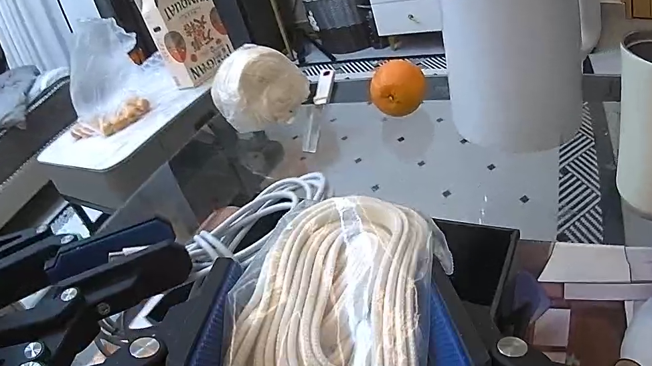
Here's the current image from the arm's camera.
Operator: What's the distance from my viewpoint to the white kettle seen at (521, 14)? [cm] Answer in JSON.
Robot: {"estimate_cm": 29.0}
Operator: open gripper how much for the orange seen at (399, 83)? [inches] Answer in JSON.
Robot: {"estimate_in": 2.5}
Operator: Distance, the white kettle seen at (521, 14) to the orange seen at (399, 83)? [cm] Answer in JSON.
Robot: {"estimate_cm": 17.1}
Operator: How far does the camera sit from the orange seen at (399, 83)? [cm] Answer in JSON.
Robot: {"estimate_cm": 43.8}
